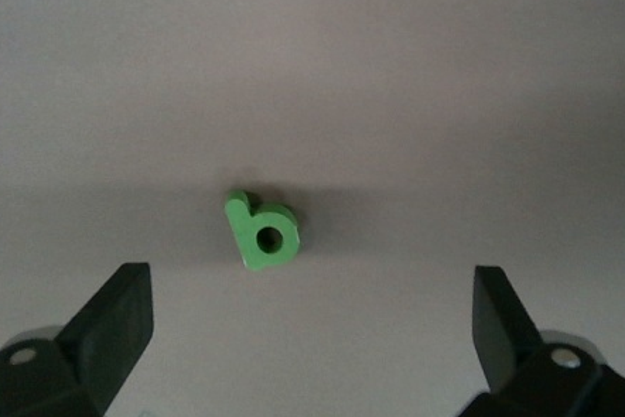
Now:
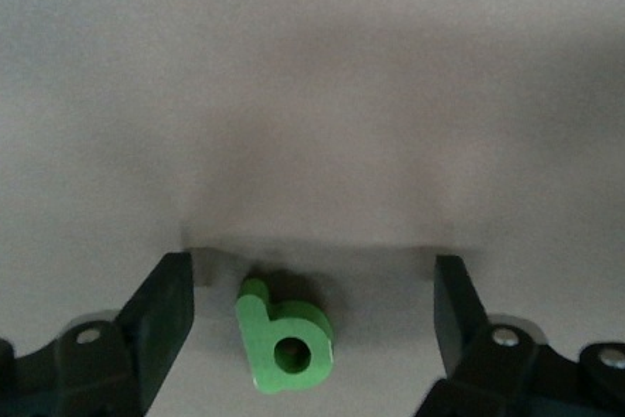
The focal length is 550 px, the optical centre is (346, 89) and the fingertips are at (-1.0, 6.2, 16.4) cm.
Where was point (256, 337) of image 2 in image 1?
[242, 229]
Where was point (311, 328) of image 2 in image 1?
[282, 219]
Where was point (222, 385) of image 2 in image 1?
[221, 268]
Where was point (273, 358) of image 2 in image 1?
[256, 243]
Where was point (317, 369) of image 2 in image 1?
[289, 248]
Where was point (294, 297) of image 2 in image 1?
[268, 200]
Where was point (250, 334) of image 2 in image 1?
[238, 227]
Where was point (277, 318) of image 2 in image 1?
[256, 214]
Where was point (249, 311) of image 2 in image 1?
[235, 211]
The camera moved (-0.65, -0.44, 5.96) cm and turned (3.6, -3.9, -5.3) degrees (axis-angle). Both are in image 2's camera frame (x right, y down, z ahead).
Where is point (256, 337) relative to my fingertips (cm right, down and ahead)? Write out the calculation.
Same point in image 1: (242, 229)
Lens distortion: small
With the camera's turn undone = (242, 229) rotated by (-3.6, 3.9, 5.3) degrees = (265, 256)
Parallax in y = 256 - 337 = -81 px
Pixels from centre = 256 - 89 = 167 px
Depth = (focal length * move down - pixels from centre * move ahead) / parallax = (550 * (-0.44) - 167 * 5.96) / (-81) = (-242 - 995.32) / (-81) = -1237.32 / (-81) = 15.3 cm
Right of the camera = (x - centre x) * depth / focal length = (256 - 346) * 15.3 / 550 = -2.5 cm
Down from the camera = (y - centre y) * depth / focal length = (337 - 89) * 15.3 / 550 = 6.9 cm
Offset = (right, down, depth) - fingertips = (-2.5, 6.9, 15.3) - (-1.0, 6.2, 16.4) = (-1.5, 0.7, -1.1) cm
Between the fingers? yes
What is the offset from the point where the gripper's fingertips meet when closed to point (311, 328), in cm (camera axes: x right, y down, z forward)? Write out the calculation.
Same point in image 1: (282, 219)
Lens distortion: small
With the camera's turn undone = (282, 219) rotated by (-3.6, 3.9, 5.3) degrees = (305, 250)
Parallax in y = 250 - 328 = -78 px
Pixels from centre = 250 - 89 = 161 px
Depth = (focal length * move down - pixels from centre * move ahead) / parallax = (550 * (-0.44) - 161 * 5.96) / (-78) = (-242 - 959.56) / (-78) = -1201.56 / (-78) = 15.4 cm
Right of the camera = (x - centre x) * depth / focal length = (311 - 346) * 15.4 / 550 = -1.0 cm
Down from the camera = (y - centre y) * depth / focal length = (328 - 89) * 15.4 / 550 = 6.7 cm
Offset = (right, down, depth) - fingertips = (-1.0, 6.7, 15.4) - (-1.0, 6.2, 16.4) = (0.0, 0.5, -1.0) cm
Between the fingers? yes
